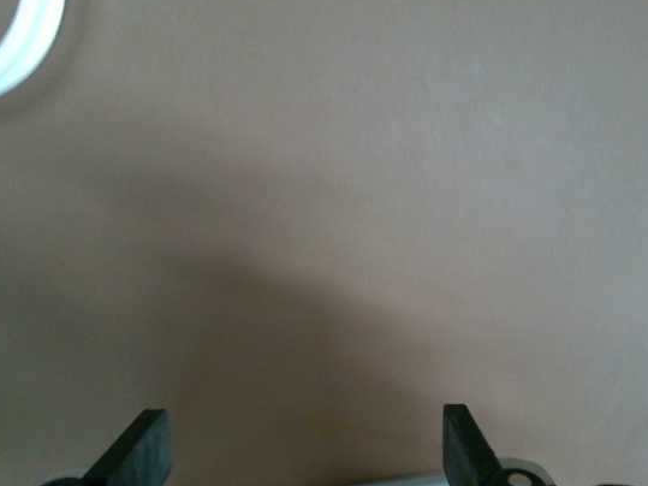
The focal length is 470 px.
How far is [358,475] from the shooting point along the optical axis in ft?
1.11

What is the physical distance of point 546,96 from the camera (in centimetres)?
27.5

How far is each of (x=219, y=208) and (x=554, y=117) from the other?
213 mm

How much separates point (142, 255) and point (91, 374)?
0.306ft

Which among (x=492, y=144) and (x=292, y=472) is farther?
(x=292, y=472)

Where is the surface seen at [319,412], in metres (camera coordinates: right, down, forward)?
(-0.003, 0.118, 0.326)

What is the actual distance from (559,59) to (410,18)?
0.09 metres

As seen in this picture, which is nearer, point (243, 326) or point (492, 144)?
point (492, 144)

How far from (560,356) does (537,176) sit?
0.13 m

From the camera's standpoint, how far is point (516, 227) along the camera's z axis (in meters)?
0.29

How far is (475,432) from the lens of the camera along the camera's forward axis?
0.13 meters

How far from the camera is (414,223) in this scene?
29.3 centimetres

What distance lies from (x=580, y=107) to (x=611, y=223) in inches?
3.05

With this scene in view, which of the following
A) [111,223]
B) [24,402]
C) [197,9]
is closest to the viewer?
[197,9]

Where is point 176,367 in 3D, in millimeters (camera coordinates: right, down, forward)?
(-100, 84, 317)

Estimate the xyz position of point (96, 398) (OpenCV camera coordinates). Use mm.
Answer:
(-156, 107, 322)

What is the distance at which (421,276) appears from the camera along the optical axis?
0.30 metres

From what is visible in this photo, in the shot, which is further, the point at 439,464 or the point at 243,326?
the point at 439,464

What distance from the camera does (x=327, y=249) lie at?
297 mm

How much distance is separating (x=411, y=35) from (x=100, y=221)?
0.22 m

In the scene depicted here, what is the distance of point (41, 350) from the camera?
12.33 inches

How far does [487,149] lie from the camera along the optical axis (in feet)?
0.93

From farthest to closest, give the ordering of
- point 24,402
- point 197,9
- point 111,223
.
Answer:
point 24,402, point 111,223, point 197,9
